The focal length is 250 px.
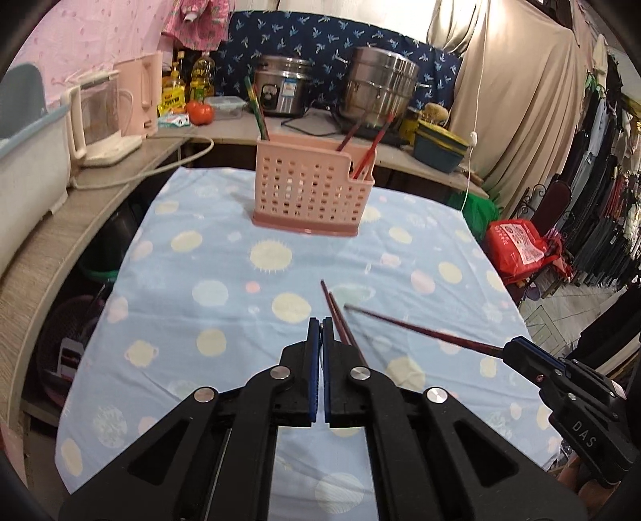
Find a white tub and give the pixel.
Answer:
(24, 168)

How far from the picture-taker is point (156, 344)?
0.732 feet

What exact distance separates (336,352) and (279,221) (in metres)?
0.34

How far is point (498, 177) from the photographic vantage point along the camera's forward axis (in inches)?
43.98

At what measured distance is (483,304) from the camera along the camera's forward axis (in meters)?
0.37

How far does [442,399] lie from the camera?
2.40 inches

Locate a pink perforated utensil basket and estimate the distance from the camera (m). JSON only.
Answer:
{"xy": [309, 192], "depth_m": 0.367}

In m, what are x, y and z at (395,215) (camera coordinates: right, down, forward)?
(0.163, -0.099, 0.517)

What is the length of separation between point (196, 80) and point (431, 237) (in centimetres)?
103.2

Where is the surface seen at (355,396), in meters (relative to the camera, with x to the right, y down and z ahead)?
(0.011, 0.044, 0.071)

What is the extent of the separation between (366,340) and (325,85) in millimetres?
1214

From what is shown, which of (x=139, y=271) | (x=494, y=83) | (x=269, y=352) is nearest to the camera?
(x=269, y=352)

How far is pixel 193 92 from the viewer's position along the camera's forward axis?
2.419 ft

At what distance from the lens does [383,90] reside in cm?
70.5

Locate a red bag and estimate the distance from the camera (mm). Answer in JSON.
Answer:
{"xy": [521, 245], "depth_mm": 870}

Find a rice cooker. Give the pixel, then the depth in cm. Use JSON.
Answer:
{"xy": [283, 90], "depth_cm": 76.6}

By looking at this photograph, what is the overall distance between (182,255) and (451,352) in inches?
16.12

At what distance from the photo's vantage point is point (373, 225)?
468 millimetres

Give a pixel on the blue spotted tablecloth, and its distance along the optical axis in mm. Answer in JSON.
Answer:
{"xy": [192, 265], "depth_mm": 316}

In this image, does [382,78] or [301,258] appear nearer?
[301,258]

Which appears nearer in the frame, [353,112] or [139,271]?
[139,271]

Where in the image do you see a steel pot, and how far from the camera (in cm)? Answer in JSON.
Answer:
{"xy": [381, 90], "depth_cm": 70.6}

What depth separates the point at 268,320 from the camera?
0.927ft
